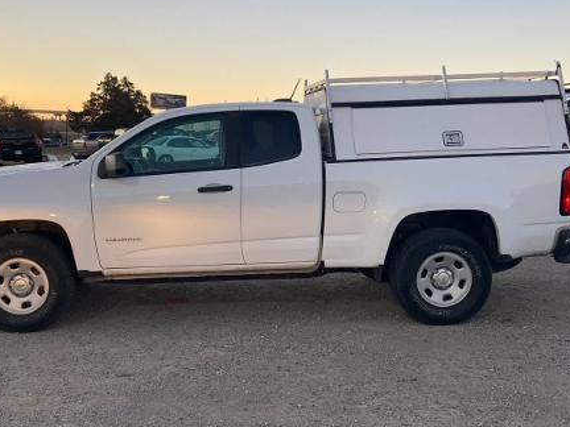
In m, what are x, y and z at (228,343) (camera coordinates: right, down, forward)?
(-0.45, 1.03, 5.12)

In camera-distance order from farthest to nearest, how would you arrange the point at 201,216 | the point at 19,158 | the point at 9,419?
the point at 19,158
the point at 201,216
the point at 9,419

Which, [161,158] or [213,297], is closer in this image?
[161,158]

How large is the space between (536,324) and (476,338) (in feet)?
2.40

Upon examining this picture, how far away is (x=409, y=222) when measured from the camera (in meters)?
5.80

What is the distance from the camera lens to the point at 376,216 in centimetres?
556

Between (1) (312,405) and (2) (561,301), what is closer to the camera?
(1) (312,405)

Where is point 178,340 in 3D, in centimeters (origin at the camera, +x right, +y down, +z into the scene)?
(-86, 103, 516)

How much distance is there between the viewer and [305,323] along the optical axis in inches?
223

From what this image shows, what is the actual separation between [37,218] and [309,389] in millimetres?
2642

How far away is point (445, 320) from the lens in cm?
566

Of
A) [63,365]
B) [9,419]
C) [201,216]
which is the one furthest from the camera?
[201,216]

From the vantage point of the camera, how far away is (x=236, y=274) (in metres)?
5.62

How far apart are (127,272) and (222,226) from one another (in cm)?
90

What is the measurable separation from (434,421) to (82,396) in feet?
7.16

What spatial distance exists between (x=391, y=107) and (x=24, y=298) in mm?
3543

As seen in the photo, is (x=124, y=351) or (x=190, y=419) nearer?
(x=190, y=419)

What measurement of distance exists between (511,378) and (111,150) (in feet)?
11.5

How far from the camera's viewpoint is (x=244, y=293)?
6.66 metres

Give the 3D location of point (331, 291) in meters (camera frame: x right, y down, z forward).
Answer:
(0.48, 0.82, 6.77)

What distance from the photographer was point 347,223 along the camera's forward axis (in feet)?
18.3

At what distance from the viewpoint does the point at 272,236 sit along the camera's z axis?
5.52 metres

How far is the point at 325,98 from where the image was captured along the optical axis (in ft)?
19.1
